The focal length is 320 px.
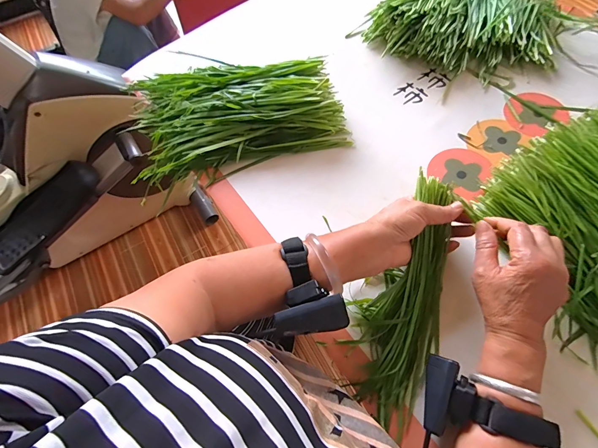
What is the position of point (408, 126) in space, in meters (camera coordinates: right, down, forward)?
(0.177, -0.157, 0.511)

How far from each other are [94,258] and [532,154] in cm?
134.4

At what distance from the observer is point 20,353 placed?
0.561 feet

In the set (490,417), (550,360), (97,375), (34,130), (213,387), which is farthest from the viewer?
(34,130)

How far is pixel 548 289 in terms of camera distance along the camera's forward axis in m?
0.299

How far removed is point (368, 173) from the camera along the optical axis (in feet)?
1.575

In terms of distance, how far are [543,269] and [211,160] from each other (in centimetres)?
43.4

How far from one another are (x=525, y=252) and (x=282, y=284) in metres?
0.240

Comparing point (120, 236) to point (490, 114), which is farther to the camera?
point (120, 236)

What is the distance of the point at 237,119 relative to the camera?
482 millimetres

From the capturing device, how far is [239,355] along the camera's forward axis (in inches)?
9.38

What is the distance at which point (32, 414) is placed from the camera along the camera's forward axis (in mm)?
146

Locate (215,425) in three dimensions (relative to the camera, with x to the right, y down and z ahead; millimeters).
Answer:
(-48, 116, 183)

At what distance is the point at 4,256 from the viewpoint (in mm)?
868

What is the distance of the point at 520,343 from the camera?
29.7 cm

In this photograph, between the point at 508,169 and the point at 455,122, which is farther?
the point at 455,122

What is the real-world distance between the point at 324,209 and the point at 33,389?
0.360 meters

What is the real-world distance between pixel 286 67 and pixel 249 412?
0.478m

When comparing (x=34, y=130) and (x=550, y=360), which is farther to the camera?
(x=34, y=130)

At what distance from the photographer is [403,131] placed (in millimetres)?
508

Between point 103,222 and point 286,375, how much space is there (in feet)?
3.538

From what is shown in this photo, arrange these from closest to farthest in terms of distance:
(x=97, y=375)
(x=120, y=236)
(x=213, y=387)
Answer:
1. (x=97, y=375)
2. (x=213, y=387)
3. (x=120, y=236)

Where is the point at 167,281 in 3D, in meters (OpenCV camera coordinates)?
(-0.121, 0.053, 0.291)
